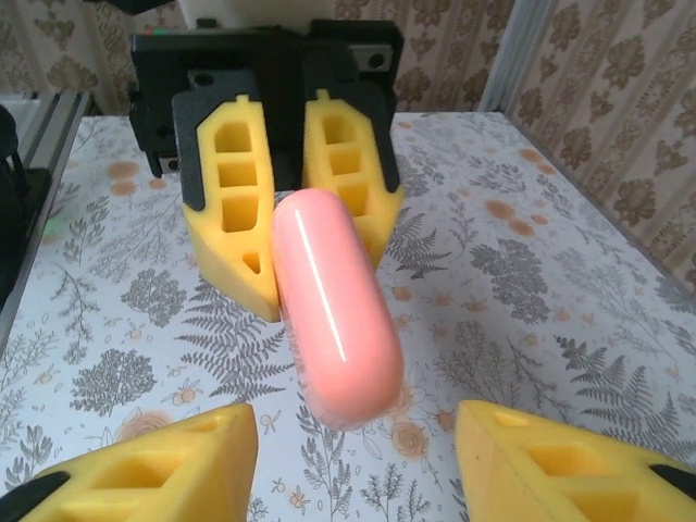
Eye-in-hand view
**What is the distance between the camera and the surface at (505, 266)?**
49.9 centimeters

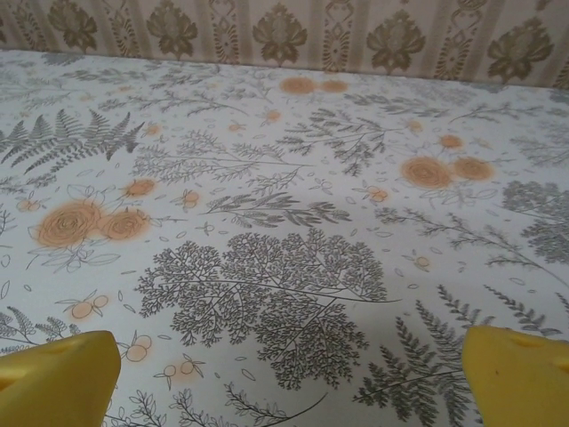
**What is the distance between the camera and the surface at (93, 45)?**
48.2 centimeters

